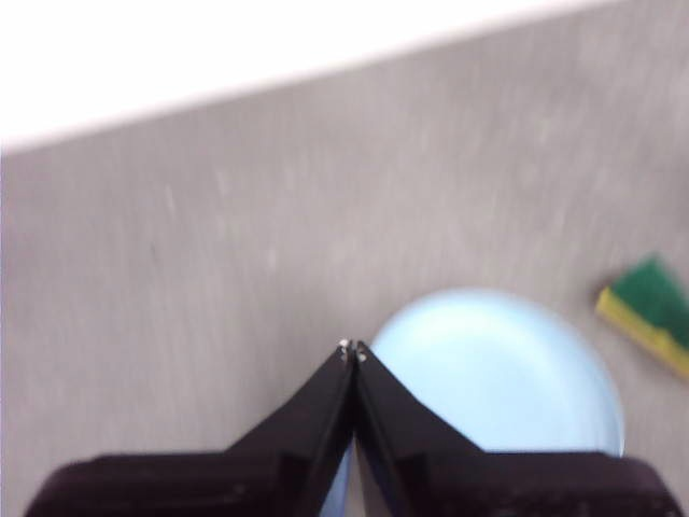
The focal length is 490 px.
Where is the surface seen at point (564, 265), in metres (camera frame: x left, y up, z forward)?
(-0.222, -0.006, 0.515)

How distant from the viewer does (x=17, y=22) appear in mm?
571

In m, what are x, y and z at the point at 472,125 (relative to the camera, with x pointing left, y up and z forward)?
(-0.166, 0.187, 0.685)

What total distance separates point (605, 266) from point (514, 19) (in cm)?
53.7

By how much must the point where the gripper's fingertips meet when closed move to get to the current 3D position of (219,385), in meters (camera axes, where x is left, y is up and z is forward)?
(0.120, -0.086, 0.306)

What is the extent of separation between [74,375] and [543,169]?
566 millimetres

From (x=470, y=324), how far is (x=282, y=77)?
0.497 metres

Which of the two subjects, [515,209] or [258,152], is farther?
[258,152]

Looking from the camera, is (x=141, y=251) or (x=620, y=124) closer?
(x=141, y=251)

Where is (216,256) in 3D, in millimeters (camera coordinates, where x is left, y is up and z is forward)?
(151, 3, 543)

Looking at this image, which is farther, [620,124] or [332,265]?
[620,124]

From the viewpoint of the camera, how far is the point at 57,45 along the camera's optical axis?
605mm

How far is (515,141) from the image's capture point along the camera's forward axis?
65.7cm

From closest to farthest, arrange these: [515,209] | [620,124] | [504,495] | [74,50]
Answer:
1. [504,495]
2. [515,209]
3. [74,50]
4. [620,124]

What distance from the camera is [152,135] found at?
2.279ft

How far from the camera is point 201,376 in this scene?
0.445 metres

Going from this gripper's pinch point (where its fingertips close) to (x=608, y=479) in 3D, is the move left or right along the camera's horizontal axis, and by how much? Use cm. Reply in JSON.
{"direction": "right", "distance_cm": 2.8}

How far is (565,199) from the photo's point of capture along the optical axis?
580mm

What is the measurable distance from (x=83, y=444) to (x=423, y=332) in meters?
0.305

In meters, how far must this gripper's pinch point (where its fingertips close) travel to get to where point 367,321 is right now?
0.348

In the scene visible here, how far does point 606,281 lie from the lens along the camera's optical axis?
0.499 meters

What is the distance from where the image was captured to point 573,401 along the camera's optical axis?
0.407 m

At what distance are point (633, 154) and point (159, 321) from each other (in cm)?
60.2

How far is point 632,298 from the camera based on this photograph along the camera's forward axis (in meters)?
0.453

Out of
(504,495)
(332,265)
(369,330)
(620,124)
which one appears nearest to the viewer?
(504,495)

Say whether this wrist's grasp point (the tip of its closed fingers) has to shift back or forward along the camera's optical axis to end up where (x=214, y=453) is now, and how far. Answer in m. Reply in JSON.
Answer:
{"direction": "back", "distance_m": 0.075}

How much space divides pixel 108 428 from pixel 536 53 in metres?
0.795
